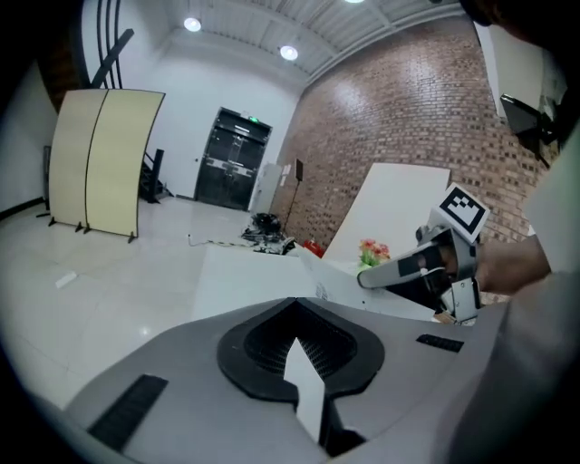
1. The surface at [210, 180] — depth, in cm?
410.6 cm.
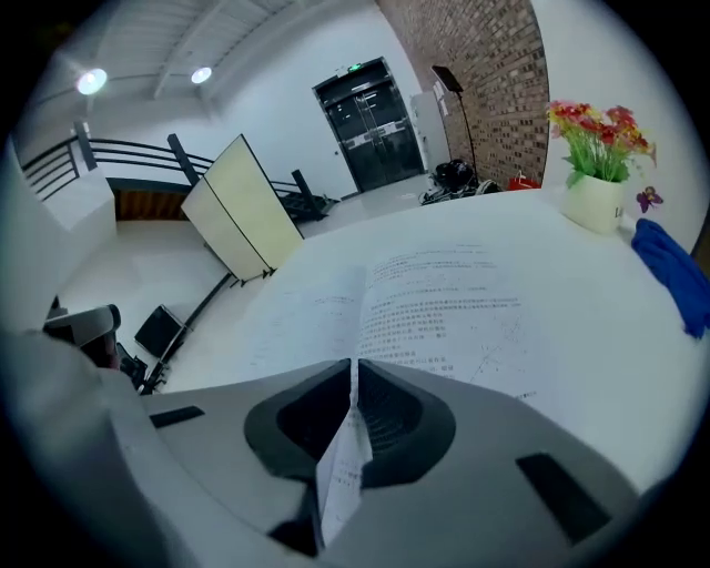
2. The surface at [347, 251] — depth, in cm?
33.1 cm.
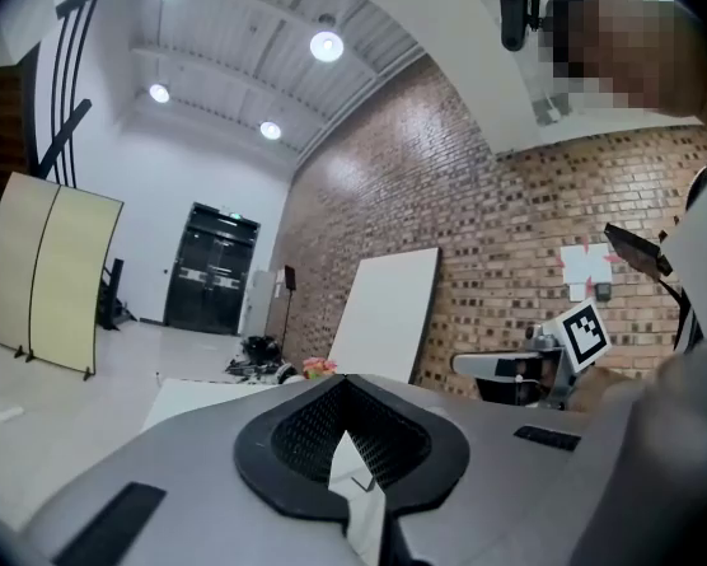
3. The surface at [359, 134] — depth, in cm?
292.0 cm.
